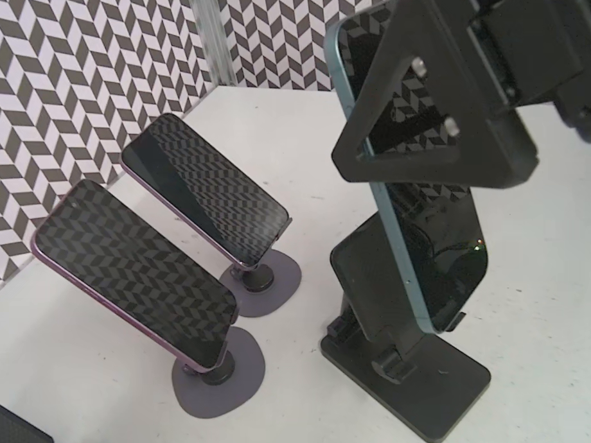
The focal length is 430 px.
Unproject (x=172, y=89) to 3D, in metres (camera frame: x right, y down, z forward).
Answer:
(-0.209, -0.206, 0.738)

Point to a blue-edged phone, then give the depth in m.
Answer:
[419, 234], 0.210 m

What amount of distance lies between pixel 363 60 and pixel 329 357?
23.7 cm

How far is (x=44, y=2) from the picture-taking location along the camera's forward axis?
52.9cm

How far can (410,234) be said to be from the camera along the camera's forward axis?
0.207 meters

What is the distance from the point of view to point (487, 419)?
30.7 centimetres

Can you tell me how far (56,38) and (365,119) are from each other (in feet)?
1.758

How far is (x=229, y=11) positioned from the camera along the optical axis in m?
0.766

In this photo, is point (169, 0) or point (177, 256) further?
point (169, 0)

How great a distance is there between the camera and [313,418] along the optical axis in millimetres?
321

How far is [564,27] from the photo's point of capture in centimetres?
12.6

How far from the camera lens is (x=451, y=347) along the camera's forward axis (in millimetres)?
344

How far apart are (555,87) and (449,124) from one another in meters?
0.037

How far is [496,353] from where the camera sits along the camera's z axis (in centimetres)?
34.3

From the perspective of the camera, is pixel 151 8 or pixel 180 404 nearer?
pixel 180 404

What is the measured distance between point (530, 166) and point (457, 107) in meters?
0.027

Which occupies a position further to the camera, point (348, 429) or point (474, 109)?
point (348, 429)

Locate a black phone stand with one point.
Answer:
[408, 383]

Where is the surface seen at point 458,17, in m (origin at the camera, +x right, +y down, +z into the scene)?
(0.045, -0.053, 0.135)
